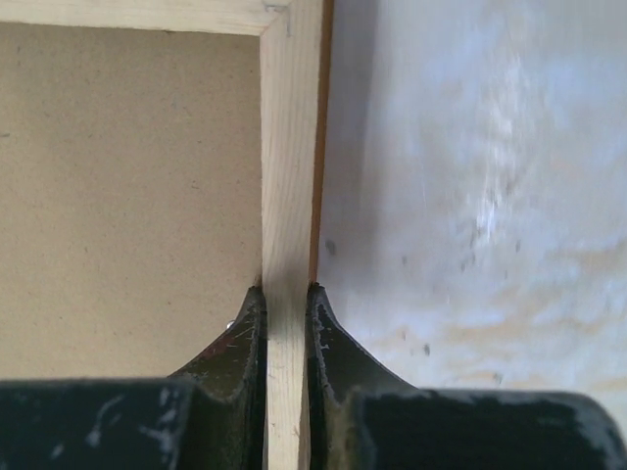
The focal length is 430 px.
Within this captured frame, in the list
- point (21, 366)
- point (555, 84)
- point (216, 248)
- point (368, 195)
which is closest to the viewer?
point (555, 84)

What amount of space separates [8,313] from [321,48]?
7.18 inches

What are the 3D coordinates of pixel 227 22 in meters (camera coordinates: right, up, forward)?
(-0.024, 0.060, 0.119)

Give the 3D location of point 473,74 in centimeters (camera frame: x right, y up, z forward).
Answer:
(4.3, 4.3, 11.5)

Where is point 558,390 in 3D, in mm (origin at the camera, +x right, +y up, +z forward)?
(92, -58, 159)

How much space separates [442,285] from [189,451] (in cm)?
12.4

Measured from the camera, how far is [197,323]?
0.178 metres

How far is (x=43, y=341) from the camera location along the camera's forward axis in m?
0.193

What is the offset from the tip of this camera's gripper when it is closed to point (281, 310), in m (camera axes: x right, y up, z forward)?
(-0.004, -0.006, 0.007)

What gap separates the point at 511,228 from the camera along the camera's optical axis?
134mm

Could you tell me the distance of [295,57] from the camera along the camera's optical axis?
0.118 m

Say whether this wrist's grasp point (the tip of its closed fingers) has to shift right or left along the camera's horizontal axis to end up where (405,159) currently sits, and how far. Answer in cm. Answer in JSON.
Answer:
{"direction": "right", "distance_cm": 3.6}

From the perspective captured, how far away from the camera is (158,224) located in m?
0.157

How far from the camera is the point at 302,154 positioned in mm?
133

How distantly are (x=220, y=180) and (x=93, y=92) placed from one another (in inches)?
1.96

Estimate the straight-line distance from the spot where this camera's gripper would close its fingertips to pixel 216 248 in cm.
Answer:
3.5

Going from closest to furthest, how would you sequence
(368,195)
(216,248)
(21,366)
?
(368,195)
(216,248)
(21,366)

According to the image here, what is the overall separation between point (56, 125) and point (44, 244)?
5.3 cm

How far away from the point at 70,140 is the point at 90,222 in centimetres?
3.2

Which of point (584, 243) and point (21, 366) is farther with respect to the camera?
point (21, 366)

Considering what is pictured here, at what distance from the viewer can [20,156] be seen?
15.0 cm

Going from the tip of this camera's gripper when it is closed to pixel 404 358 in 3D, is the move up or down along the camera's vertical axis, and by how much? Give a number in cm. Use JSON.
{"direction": "down", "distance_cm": 2.7}

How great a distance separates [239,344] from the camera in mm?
93

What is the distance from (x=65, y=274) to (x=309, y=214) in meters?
0.111

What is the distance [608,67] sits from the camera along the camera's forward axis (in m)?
0.109

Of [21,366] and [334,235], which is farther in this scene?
[21,366]
